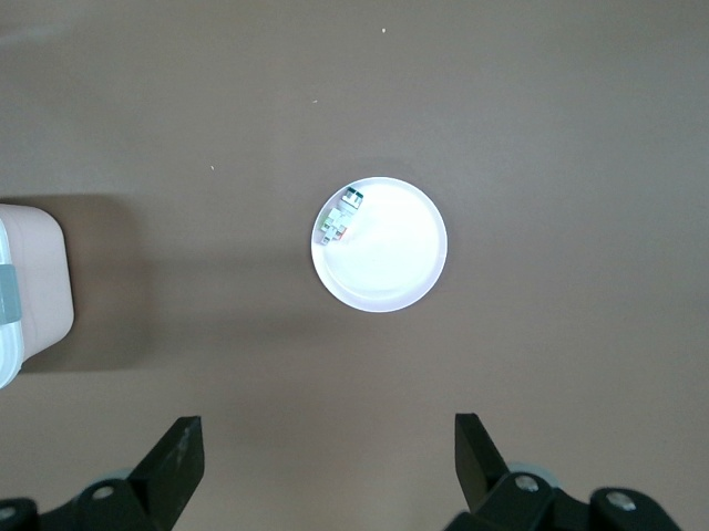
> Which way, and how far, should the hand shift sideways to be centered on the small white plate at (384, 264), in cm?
right 5.4
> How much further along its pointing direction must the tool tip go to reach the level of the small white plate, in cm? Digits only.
44.0
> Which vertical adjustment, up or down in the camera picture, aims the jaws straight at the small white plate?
up
